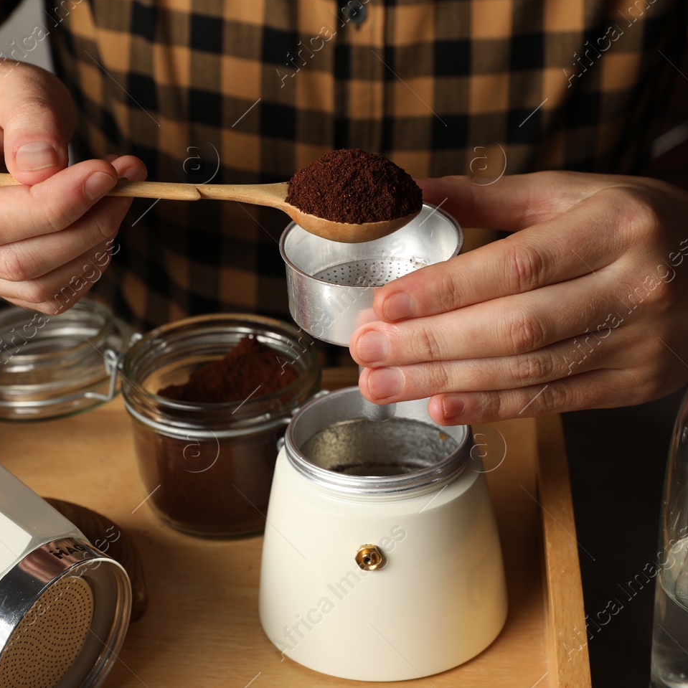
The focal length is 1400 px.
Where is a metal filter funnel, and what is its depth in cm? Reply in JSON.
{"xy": [357, 272], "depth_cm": 53.6}
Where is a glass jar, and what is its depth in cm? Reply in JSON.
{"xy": [211, 438], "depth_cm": 52.2}
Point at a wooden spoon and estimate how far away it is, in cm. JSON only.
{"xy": [229, 194], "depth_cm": 50.6}
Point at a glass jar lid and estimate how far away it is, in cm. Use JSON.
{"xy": [40, 362], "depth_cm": 60.7}
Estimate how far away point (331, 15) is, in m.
0.69
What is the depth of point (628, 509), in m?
0.60
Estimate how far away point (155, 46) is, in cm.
70.4
